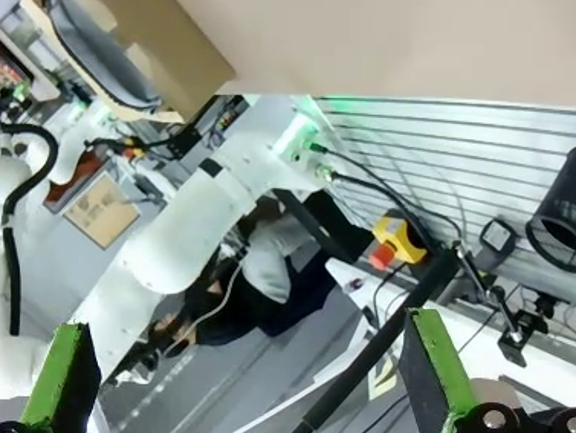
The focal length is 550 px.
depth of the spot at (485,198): 74.4cm.
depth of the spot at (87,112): 243.8cm.
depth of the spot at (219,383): 447.2cm.
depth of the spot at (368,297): 114.2cm.
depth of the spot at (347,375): 64.7cm.
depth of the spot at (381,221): 101.6cm.
